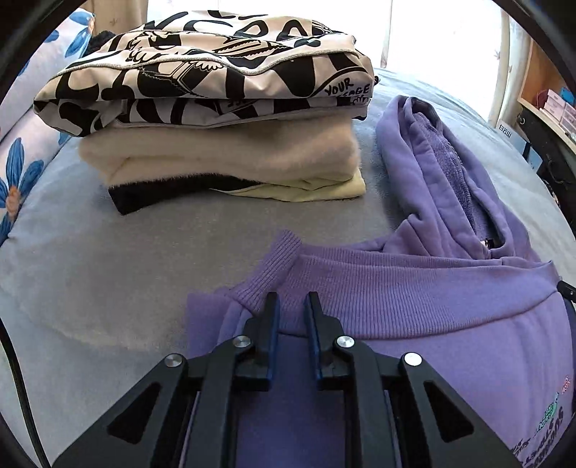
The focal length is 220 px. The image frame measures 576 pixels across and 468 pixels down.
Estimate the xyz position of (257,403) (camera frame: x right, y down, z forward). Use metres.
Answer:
(-0.014, 0.074, 0.083)

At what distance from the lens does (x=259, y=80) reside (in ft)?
0.326

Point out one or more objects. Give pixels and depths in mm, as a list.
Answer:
- purple hoodie (425, 295): 110 mm

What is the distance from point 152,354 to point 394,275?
15.3 centimetres

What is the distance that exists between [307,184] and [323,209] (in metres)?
0.025

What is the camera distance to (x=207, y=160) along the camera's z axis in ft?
0.503

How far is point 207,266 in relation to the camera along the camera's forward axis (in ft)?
0.454

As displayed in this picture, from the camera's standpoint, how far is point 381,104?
0.329 meters

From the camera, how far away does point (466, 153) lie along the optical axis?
0.218 meters

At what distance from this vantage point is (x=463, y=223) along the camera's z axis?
5.87 inches

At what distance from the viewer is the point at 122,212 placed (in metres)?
0.171

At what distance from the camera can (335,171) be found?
6.45 inches

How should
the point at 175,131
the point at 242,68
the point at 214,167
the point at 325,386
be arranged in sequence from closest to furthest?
1. the point at 325,386
2. the point at 242,68
3. the point at 175,131
4. the point at 214,167

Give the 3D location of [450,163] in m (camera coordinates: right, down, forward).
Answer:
(0.191, -0.094, 0.193)

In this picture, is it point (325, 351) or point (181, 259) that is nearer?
point (325, 351)

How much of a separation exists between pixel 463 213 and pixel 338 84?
6.16 inches

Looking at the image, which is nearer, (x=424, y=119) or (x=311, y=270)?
(x=311, y=270)

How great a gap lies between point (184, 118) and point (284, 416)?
0.182m
